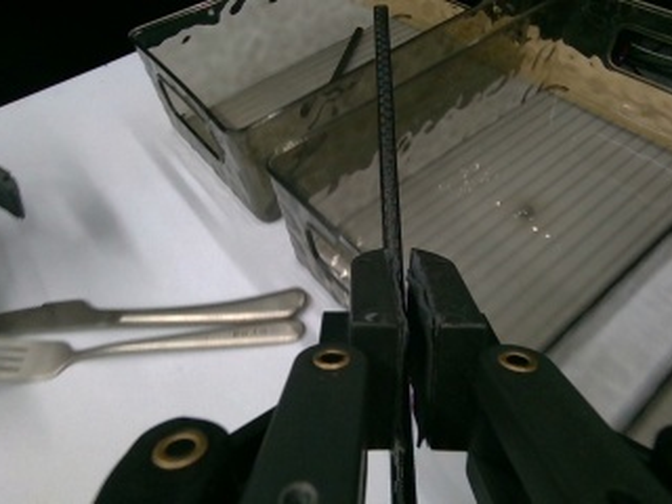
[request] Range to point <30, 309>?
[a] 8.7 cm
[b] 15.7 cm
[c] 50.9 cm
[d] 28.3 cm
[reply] d
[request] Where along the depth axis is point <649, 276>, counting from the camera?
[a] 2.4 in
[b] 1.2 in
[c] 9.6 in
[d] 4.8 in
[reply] c
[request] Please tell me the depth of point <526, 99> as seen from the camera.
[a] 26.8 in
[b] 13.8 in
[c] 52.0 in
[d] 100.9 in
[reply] b
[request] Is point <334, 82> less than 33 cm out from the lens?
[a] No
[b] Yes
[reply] b
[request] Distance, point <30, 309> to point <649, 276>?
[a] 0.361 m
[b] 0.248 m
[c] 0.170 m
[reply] a
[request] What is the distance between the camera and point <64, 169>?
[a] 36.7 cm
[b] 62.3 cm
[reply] a
